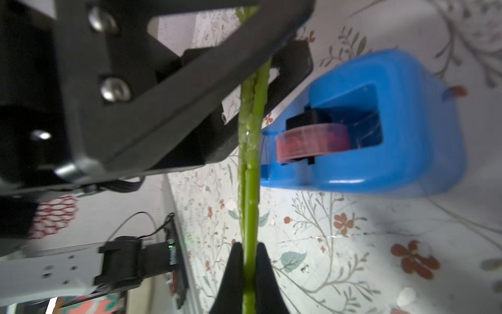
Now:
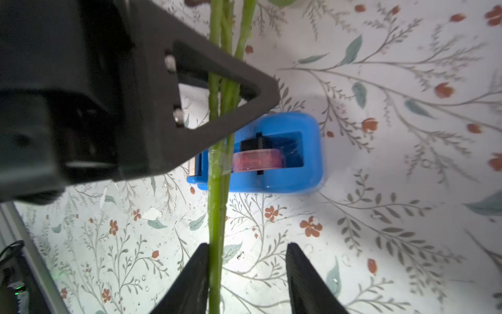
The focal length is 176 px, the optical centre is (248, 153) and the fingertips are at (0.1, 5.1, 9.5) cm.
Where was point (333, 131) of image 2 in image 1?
[465, 84]
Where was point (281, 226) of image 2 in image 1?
[359, 245]
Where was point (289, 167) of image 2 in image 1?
[356, 149]
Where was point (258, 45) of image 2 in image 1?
out of view
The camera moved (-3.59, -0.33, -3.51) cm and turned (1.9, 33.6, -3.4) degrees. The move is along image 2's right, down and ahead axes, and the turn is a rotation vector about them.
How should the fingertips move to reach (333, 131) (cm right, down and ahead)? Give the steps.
In image 1: (465, 84)
Lens distortion: small
Corrected for the turn = (465, 84) rotated by (-1.9, -33.6, 3.4) degrees = (304, 119)
Parallax in x = 304 − 333 = -29 px
Pixels from centre = 304 − 248 = 56 px
Depth = (focal length × move right − pixels from centre × move ahead) / parallax = (176 × (-3.59) − 56 × (-3.51)) / (-29) = (-631.84 − (-196.56)) / (-29) = -435.28 / (-29) = 15.0 cm
Right of the camera = (x − centre x) × depth / focal length = (333 − 248) × 15.0 / 176 = 7.2 cm
Down from the camera = (y − centre y) × depth / focal length = (131 − 153) × 15.0 / 176 = -1.9 cm
From the fingertips = (right, down, depth) − fingertips = (7.2, -1.9, 15.0) − (0.1, 5.1, 9.5) = (7.1, -7.0, 5.5) cm
Would closing now pinch that exact spot? no
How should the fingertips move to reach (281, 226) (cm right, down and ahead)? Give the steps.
In image 1: (359, 245)
Lens distortion: small
Corrected for the turn = (359, 245) rotated by (-1.9, -33.6, 3.4) degrees = (240, 241)
Parallax in x = 240 − 281 = -41 px
Pixels from centre = 240 − 248 = -8 px
Depth = (focal length × move right − pixels from centre × move ahead) / parallax = (176 × (-3.59) − (-8) × (-3.51)) / (-41) = (-631.84 − 28.08) / (-41) = -659.92 / (-41) = 16.1 cm
Right of the camera ≈ 3.0 cm
Down from the camera ≈ 6.2 cm
From the fingertips = (right, down, depth) − fingertips = (3.0, 6.2, 16.1) − (0.1, 5.1, 9.5) = (2.9, 1.1, 6.6) cm
Would closing now pinch that exact spot? no
